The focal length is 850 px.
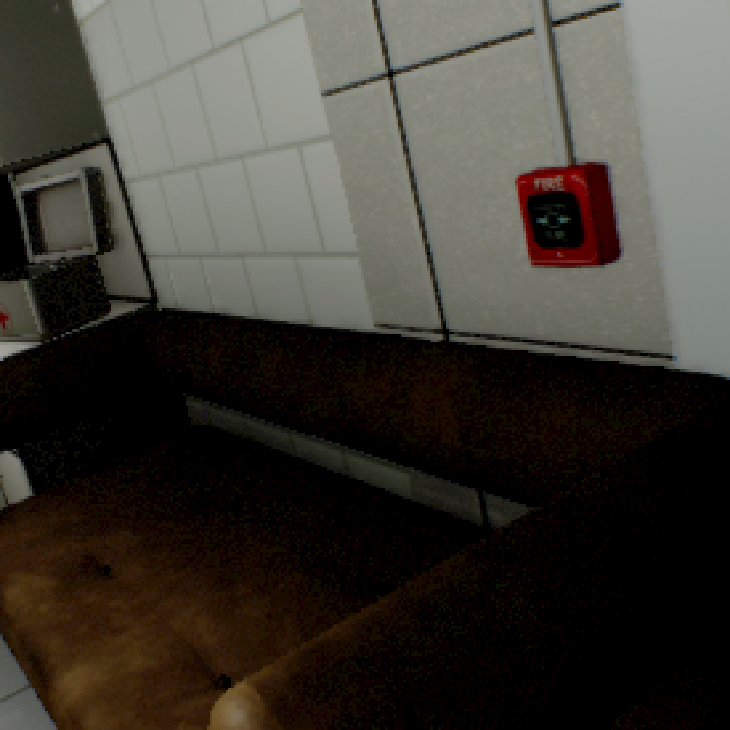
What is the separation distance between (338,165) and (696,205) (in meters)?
0.77

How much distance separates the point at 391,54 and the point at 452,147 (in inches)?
8.1

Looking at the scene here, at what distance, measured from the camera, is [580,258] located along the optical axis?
4.27ft

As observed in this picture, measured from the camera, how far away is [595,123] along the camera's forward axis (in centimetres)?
126

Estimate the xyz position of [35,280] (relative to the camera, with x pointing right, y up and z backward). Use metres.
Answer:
(-1.02, 0.26, -2.47)

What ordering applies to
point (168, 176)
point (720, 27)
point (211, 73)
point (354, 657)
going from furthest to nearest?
point (168, 176) > point (211, 73) > point (720, 27) > point (354, 657)

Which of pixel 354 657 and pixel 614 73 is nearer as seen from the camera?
pixel 354 657

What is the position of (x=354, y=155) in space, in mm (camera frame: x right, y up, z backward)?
(-34, 416, -1688)

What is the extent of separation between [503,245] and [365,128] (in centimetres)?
37

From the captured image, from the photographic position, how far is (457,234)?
1.55 meters

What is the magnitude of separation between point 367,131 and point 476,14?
0.35 m

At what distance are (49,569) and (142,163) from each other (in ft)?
4.00

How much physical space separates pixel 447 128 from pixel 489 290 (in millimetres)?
288

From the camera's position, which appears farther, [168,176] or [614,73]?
[168,176]

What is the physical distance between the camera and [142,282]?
274 cm

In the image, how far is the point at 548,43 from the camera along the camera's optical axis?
4.11 ft

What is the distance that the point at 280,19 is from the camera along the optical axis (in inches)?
67.3

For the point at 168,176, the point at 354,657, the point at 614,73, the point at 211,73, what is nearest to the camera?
the point at 354,657

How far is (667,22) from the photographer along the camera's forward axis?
1106mm

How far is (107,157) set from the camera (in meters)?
2.60

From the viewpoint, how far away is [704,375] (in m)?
1.21

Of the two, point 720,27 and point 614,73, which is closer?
point 720,27

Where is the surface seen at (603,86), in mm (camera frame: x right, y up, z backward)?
(312, 383, -1229)
